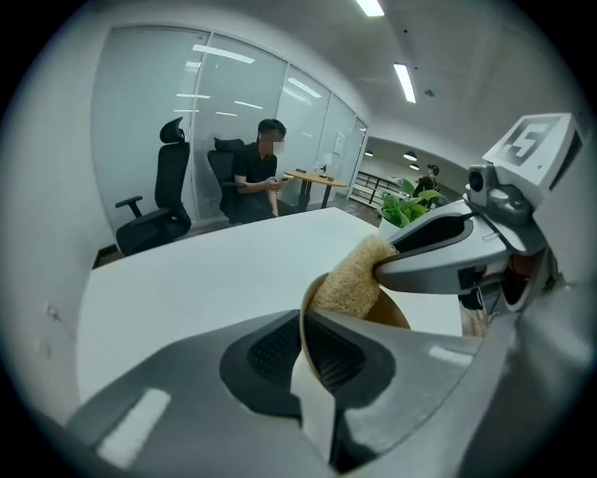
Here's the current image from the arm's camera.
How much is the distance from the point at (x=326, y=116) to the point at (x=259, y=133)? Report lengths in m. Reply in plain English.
The 3D distance between the point at (x=326, y=116) and the point at (x=259, y=133) comes to 2.02 m.
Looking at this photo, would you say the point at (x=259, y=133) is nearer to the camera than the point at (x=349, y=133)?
Yes
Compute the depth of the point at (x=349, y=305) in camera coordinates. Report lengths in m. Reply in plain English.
The distance from the camera to the point at (x=349, y=305) is 0.11 m.
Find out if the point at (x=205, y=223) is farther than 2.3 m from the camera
No
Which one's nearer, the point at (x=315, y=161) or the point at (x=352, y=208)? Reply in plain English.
Comparing the point at (x=315, y=161) with the point at (x=352, y=208), the nearer to the camera is the point at (x=315, y=161).
